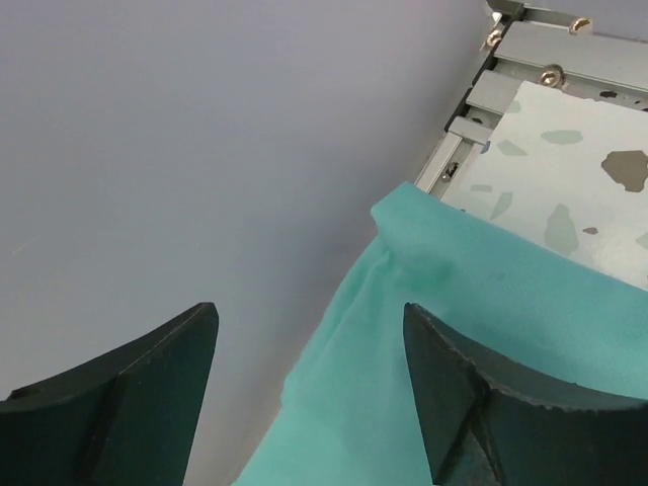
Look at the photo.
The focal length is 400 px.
Q: Which is closest to the pincers, the metal rail at pixel (x=567, y=51) or the teal t-shirt at pixel (x=486, y=334)? Format: JSON
A: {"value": "teal t-shirt"}
